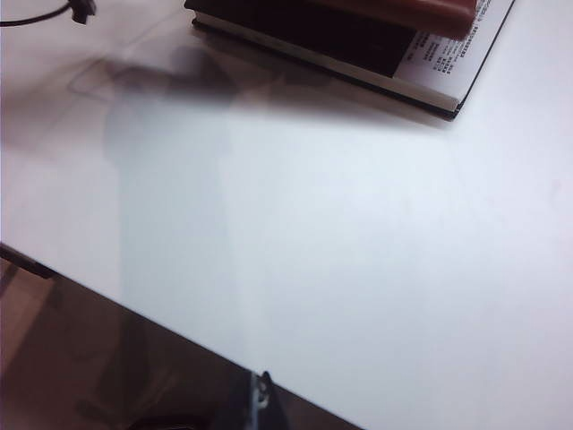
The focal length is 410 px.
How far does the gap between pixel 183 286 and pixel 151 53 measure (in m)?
0.217

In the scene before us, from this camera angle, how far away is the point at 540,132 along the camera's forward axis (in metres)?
0.289

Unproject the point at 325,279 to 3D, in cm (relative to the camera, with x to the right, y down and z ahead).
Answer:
(2.3, 4.5, 27.9)

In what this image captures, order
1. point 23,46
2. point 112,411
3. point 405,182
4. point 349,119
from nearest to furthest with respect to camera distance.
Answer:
1. point 405,182
2. point 349,119
3. point 23,46
4. point 112,411

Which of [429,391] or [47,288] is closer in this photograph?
[429,391]

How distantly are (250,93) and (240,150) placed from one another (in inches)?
2.09

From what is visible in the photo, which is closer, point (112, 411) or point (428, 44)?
point (428, 44)

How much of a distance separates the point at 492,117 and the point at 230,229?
209 millimetres

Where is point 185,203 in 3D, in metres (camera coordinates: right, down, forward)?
(-0.082, -0.008, 0.315)

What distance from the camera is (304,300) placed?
27.6 centimetres

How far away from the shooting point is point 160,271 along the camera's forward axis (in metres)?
0.300

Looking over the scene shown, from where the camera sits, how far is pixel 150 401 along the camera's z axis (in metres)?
1.004

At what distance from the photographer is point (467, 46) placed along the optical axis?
295 millimetres

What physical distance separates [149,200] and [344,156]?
15.6cm

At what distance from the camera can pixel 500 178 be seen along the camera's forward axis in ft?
0.928

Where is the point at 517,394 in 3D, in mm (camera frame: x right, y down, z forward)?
(133, 106, 240)

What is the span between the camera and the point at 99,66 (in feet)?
1.228

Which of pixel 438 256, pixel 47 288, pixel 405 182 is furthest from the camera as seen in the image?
pixel 47 288

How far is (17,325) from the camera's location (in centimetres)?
112.6

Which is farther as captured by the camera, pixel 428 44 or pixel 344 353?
pixel 428 44

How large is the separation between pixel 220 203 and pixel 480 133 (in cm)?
19.8

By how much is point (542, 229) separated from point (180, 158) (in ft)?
0.875

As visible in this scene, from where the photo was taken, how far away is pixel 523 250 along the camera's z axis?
0.870ft
